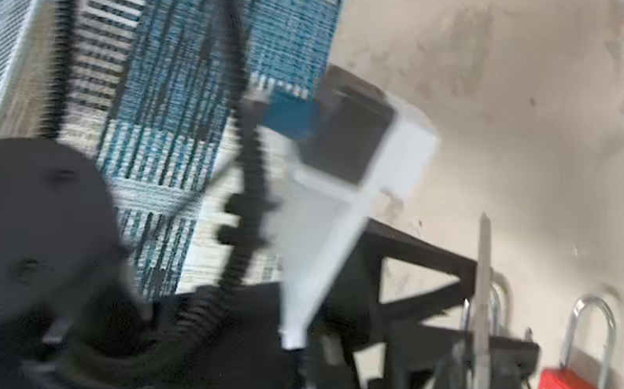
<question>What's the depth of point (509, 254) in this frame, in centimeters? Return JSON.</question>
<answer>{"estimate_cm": 34.8}</answer>
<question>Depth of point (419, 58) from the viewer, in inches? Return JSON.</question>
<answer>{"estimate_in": 20.7}</answer>
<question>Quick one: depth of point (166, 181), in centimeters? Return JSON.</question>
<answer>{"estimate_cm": 84.7}</answer>
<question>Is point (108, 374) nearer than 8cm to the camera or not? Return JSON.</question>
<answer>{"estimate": false}</answer>
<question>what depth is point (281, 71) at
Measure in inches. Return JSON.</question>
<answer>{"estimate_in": 34.3}</answer>
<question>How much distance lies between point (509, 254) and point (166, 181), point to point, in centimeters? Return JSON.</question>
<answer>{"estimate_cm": 59.6}</answer>
